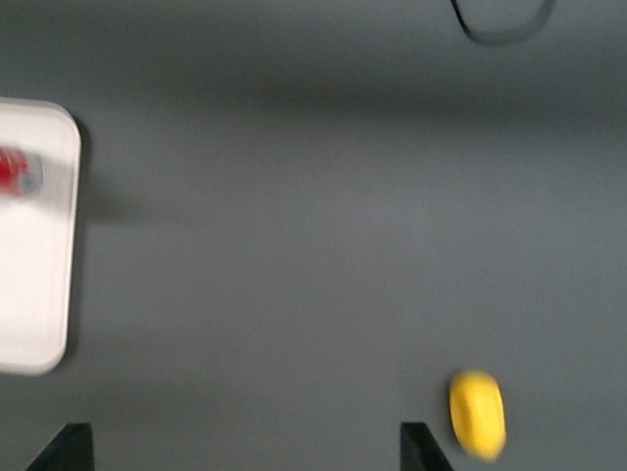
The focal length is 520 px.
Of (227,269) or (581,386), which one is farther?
(581,386)

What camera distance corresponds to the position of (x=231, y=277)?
529mm

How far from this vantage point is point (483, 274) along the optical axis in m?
0.559

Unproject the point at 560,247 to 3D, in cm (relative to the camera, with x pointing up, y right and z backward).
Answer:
(-1.3, 25.9, -56.7)

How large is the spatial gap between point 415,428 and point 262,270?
0.407 m

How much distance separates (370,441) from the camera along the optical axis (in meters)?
0.552

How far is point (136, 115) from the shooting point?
51.4 cm

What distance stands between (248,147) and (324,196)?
9.1 cm

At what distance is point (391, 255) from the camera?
54.7 cm

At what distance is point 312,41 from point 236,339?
31.3cm

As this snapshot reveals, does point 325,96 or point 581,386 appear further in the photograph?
point 581,386

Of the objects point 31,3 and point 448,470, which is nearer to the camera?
point 448,470

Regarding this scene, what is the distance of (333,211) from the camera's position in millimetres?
539

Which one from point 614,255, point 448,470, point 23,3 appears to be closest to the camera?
point 448,470

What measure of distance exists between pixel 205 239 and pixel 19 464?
0.308 m

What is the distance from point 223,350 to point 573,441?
39.4 centimetres

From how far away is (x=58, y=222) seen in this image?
19.98 inches

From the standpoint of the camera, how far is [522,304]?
56.5 centimetres

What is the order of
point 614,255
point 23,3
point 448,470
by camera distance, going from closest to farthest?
1. point 448,470
2. point 23,3
3. point 614,255

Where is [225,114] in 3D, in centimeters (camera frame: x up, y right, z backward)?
(12.2, -8.9, -52.4)

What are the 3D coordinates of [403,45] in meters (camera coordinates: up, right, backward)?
(0.193, 0.090, -0.541)

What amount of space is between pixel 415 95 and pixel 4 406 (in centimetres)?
53.3

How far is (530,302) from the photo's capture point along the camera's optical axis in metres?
0.566
